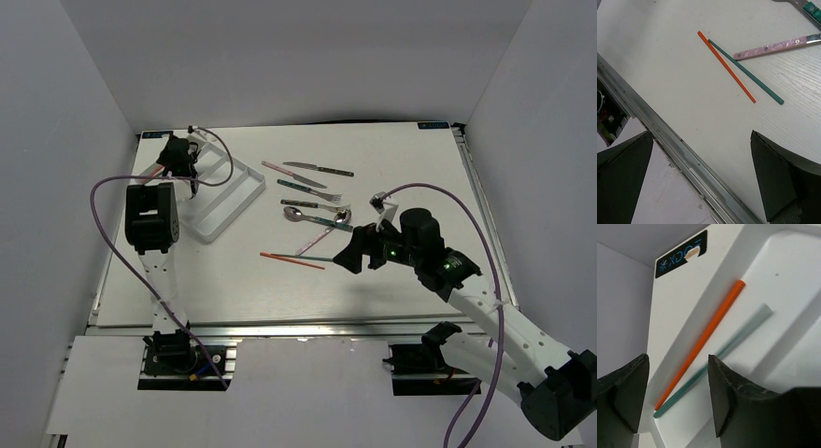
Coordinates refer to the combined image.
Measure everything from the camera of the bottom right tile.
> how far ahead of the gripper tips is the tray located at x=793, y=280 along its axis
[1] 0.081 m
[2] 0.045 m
[2] 0.045 m
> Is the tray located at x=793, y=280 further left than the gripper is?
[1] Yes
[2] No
[2] No
